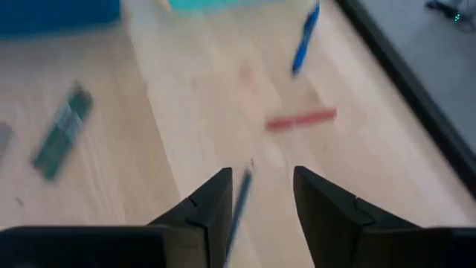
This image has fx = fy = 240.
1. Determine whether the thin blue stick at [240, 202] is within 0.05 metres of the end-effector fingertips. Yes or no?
no
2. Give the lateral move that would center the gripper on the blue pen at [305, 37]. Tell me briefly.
0.078 metres right.
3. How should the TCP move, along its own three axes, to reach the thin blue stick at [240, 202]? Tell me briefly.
Go 0.009 metres left, 0.083 metres down and 0.094 metres forward.
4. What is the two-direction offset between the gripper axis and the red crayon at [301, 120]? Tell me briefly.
The gripper should go 0.060 metres right and 0.025 metres down.
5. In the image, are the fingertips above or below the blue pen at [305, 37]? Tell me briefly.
In the image, the fingertips are below the blue pen at [305, 37].
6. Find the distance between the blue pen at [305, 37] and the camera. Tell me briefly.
Roughly 0.321 metres from the viewpoint.
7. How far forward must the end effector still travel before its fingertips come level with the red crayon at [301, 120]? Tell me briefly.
Estimated 0.166 metres.
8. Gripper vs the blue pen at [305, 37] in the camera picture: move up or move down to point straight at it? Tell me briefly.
Move up in the image.
